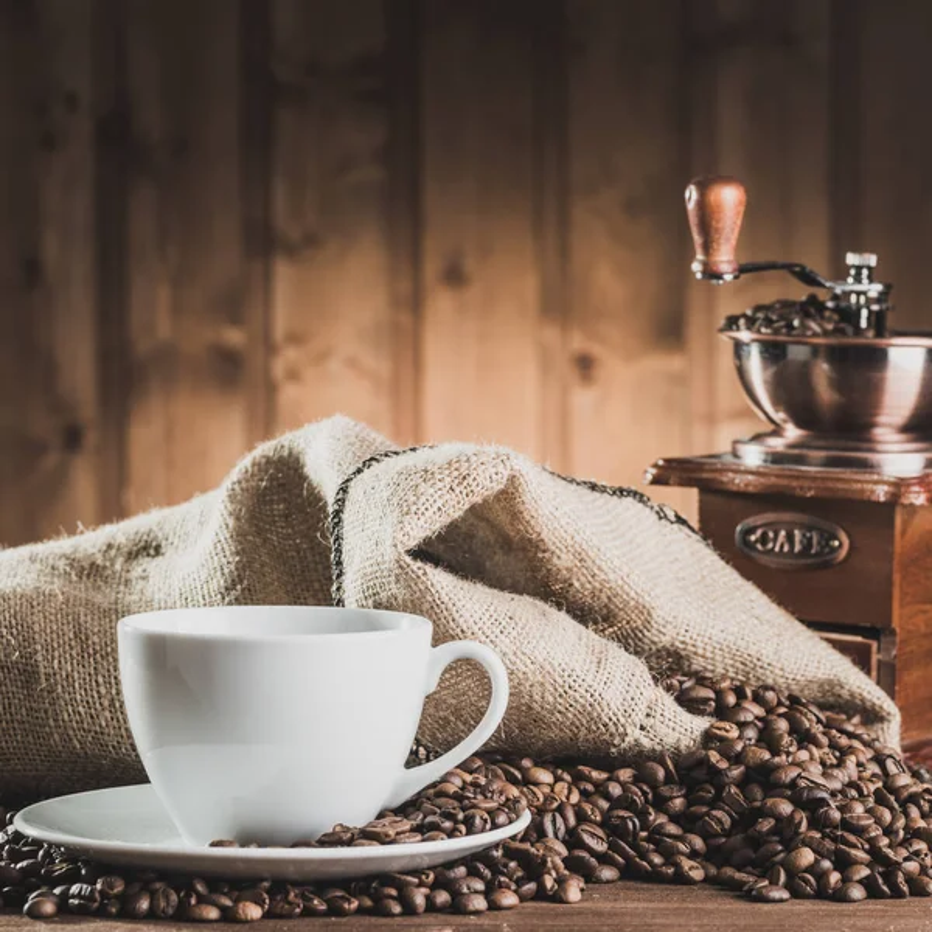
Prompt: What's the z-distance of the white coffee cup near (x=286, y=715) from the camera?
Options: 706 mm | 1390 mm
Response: 706 mm

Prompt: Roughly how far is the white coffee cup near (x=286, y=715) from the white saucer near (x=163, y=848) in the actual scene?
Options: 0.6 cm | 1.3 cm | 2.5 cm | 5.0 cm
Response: 5.0 cm

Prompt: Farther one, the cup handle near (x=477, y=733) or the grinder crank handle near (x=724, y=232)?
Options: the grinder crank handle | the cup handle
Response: the grinder crank handle

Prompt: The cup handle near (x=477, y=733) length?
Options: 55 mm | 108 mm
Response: 55 mm

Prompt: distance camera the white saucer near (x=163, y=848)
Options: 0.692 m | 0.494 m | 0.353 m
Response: 0.692 m

